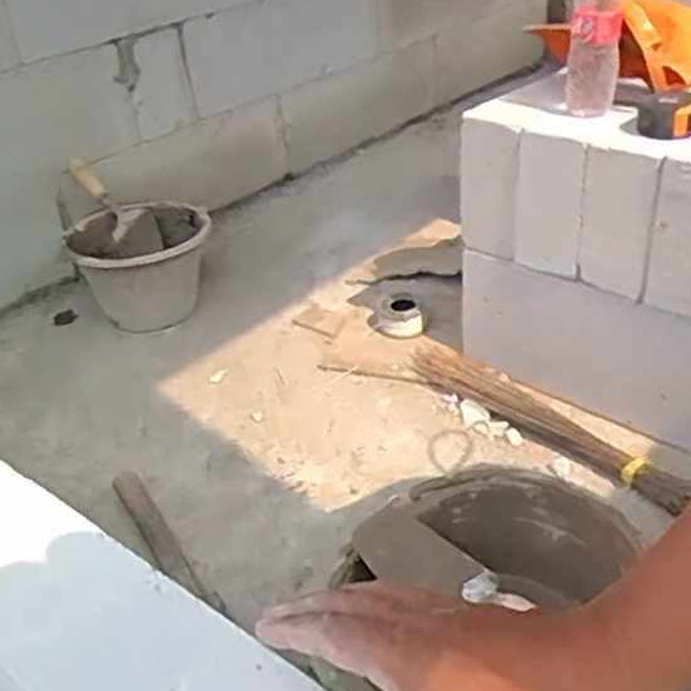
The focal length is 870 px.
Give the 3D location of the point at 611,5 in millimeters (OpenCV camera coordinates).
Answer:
(340, -434, 1121)

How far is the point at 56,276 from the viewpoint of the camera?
1.760 m

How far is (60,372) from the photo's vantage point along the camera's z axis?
4.784 feet

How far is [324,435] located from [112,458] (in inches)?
12.25

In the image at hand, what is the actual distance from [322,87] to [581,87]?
3.951ft

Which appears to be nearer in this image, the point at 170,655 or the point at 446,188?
the point at 170,655

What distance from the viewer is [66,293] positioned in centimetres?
173.3

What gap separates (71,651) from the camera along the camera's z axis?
1.563 feet

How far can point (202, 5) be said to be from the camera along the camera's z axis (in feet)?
6.104

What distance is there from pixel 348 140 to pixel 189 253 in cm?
95.5

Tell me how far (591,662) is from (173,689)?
0.231 m

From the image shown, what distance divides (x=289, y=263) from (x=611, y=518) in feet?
3.643

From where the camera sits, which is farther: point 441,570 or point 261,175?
point 261,175

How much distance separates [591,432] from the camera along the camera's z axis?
122.1 cm

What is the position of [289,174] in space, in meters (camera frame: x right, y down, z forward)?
(-0.142, -0.436, 2.233)

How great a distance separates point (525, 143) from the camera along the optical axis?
1.163 meters

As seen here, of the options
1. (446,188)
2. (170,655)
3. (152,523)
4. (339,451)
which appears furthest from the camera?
(446,188)

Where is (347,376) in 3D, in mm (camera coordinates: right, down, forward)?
(3, 50, 1405)

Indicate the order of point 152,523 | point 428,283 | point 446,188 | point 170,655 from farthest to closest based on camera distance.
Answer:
point 446,188
point 428,283
point 152,523
point 170,655

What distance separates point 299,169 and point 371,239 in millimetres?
473

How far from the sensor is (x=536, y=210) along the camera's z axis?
47.44 inches

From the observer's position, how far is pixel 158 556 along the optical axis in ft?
3.446

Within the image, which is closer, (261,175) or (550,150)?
(550,150)
